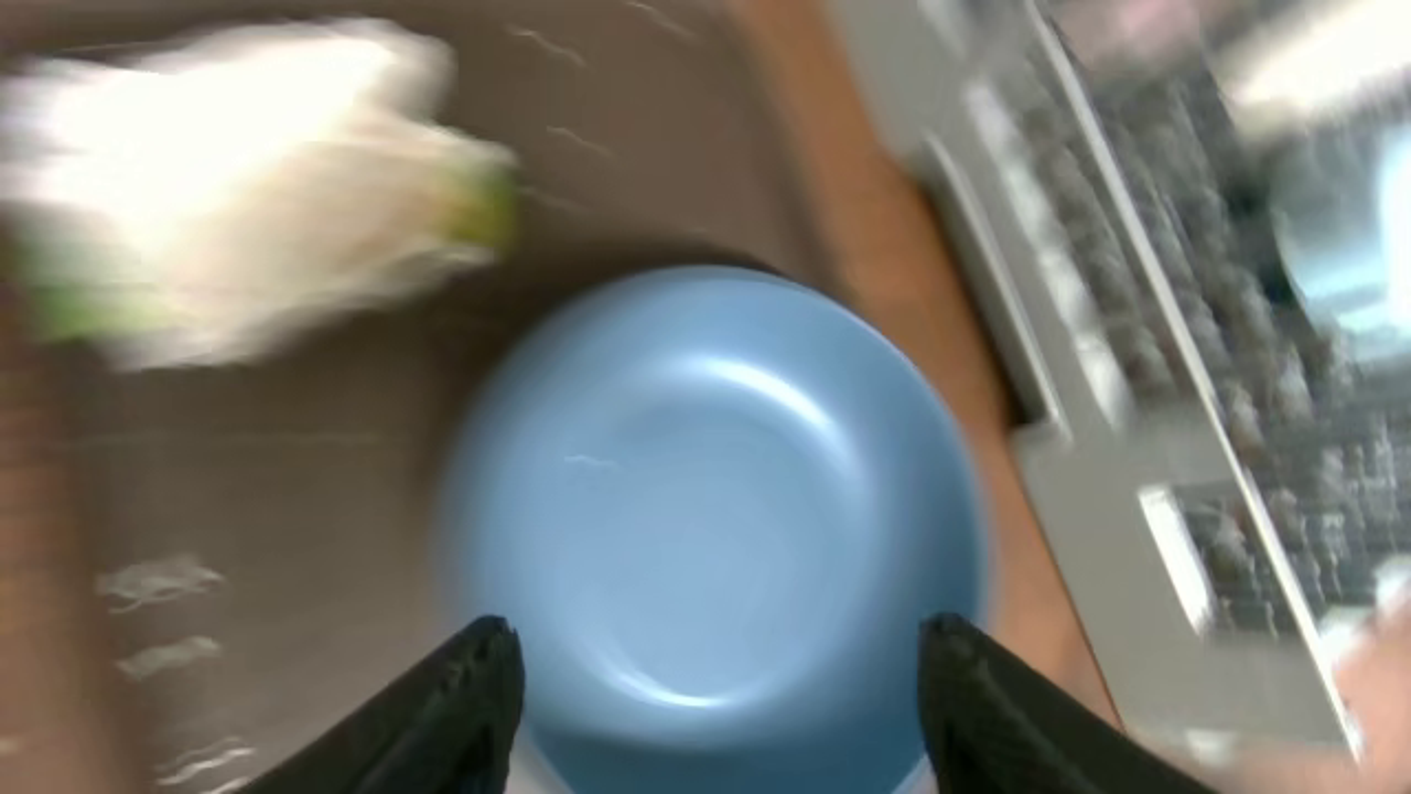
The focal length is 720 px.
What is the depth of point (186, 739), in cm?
21.7
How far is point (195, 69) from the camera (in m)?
0.238
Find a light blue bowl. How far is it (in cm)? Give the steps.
Position in the image: (713, 526)
Edge pixels: (444, 530), (984, 530)
Span in the image = 984 − 444 = 540 px
Actual span ≈ 21.3 cm
Distance from the camera = focal length × actual span / span in the image = 720 × 21.3 / 540 = 28.4 cm
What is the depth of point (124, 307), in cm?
23.0
